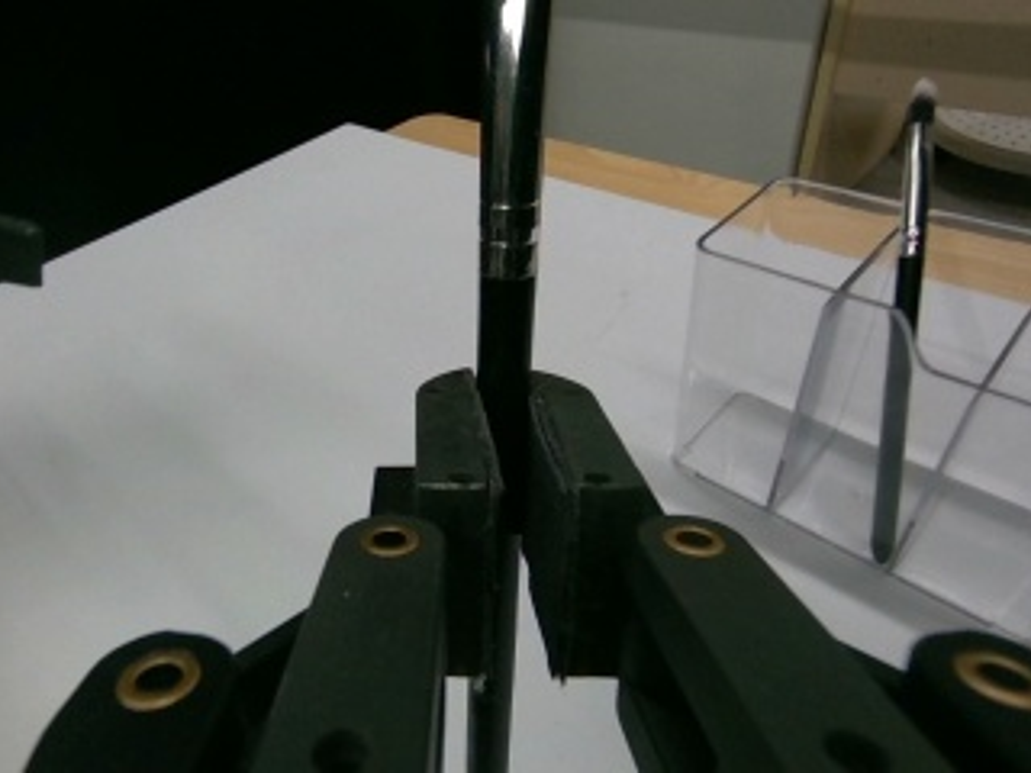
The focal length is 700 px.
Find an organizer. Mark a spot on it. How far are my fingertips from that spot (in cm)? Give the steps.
Where the fingertips would meet: pixel (491, 439), depth ≈ 11.2 cm
Organizer: pixel (987, 520), depth ≈ 19.8 cm
Forward = object depth - fingertip depth = 19.8 - 11.2 = 8.6 cm
Right of the fingertips ≈ 14.8 cm
Down from the fingertips ≈ 2.9 cm
Straight-line distance = sqrt(forward^2 + right^2 + down^2) = sqrt(8.6^2 + 14.8^2 + 2.9^2) = 17.4 cm
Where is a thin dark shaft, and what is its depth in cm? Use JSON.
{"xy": [510, 104], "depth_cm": 8.1}
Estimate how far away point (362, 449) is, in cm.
31.3
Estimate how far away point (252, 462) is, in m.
0.315
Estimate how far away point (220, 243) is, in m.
0.485
